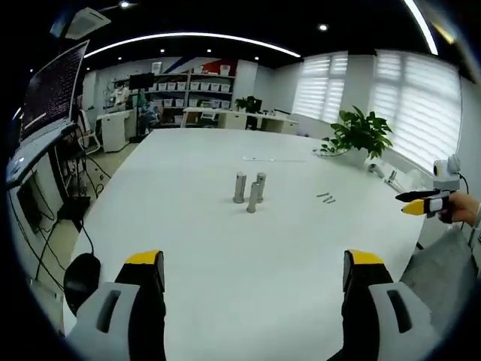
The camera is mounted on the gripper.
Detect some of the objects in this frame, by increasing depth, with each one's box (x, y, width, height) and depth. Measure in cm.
1. metal cylinder: [247, 182, 12, 32], 27.3 cm
2. metal cylinder: [256, 172, 10, 31], 28.7 cm
3. metal cylinder: [233, 172, 14, 32], 29.5 cm
4. white window blind: [292, 52, 56, 71], 241.8 cm

